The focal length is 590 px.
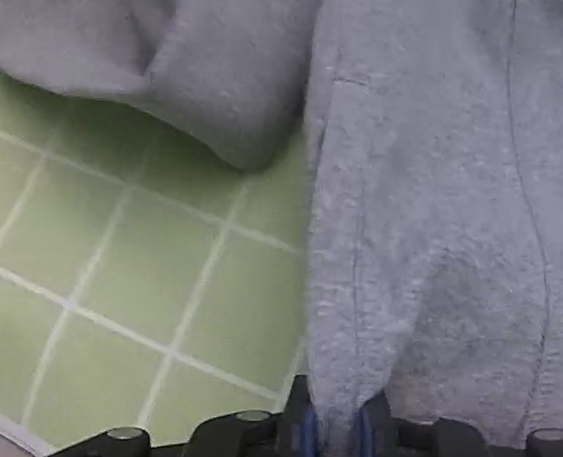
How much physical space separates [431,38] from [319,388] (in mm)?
117

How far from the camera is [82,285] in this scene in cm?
18.3

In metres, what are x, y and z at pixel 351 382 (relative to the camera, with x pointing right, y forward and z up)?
(0.015, 0.125, -0.034)

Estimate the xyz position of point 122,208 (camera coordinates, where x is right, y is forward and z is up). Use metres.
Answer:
(-0.053, 0.191, 0.007)

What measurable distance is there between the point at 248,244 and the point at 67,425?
82mm

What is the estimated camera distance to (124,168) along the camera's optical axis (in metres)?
0.195

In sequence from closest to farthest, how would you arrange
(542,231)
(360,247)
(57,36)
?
1. (360,247)
2. (542,231)
3. (57,36)

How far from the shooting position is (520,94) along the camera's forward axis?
0.187m

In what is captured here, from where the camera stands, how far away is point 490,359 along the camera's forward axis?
151 millimetres

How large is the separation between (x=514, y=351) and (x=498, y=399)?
0.014 m

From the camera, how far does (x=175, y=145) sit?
198 millimetres

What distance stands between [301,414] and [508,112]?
4.97 inches

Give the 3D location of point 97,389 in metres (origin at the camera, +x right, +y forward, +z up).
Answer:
(-0.058, 0.173, -0.050)

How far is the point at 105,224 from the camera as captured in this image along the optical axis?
0.621 feet

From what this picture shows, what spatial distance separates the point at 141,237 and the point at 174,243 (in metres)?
0.011

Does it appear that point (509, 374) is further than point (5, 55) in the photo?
No

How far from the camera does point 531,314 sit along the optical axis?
0.509 ft

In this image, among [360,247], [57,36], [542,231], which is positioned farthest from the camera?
[57,36]

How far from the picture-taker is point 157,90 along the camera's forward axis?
6.56 inches

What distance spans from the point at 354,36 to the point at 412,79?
0.072 ft

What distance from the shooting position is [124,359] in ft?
0.580

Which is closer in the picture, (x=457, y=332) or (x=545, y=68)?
(x=457, y=332)

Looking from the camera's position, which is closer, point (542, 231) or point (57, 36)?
point (542, 231)
